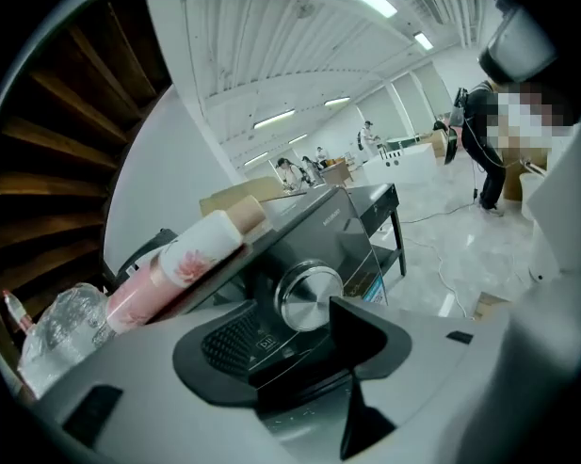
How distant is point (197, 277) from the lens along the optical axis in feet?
0.404

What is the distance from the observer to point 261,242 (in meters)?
0.133

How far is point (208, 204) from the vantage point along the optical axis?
84.9 cm

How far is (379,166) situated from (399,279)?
8.485ft

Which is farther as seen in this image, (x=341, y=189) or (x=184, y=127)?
(x=184, y=127)

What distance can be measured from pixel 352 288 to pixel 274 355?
0.125 metres

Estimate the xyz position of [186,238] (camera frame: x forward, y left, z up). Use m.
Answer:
(0.122, 0.102, -0.007)

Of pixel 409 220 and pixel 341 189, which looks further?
pixel 409 220

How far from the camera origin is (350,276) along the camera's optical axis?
0.533 ft

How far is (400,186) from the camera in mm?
2313

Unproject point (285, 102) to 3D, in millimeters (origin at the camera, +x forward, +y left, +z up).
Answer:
(2671, 107, 3095)

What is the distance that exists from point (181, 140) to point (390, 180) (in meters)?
3.570

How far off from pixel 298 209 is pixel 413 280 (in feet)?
4.685

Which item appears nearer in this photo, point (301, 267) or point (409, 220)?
point (301, 267)

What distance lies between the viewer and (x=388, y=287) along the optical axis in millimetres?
1084

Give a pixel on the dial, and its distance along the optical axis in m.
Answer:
(307, 297), 0.118 m

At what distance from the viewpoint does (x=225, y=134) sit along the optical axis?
284.0 centimetres

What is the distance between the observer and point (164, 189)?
1.089 metres
